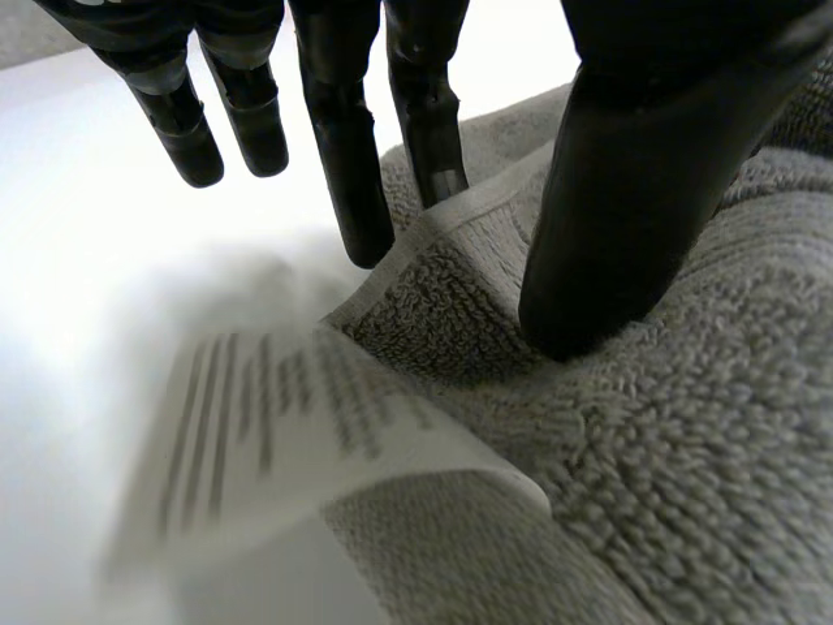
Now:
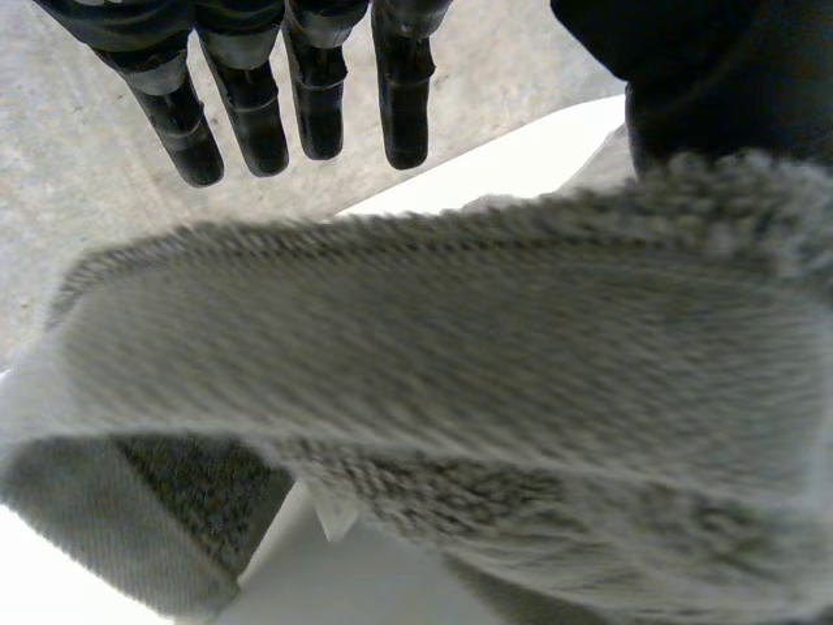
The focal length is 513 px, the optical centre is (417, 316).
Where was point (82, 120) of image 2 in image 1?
out of view
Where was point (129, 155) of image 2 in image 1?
out of view
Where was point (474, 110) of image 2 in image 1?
out of view
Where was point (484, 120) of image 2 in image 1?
out of view
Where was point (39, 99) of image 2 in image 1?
out of view
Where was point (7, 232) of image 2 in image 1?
out of view
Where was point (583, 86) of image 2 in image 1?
out of view
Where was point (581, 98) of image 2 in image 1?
out of view
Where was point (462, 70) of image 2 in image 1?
out of view
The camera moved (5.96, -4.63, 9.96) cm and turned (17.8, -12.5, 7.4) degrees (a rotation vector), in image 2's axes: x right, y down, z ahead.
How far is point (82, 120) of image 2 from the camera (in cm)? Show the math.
In image 1: out of view, so can't triangulate
Depth ≈ 50.9 cm
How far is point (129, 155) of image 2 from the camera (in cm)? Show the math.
In image 1: out of view, so can't triangulate
Depth ≈ 53.6 cm
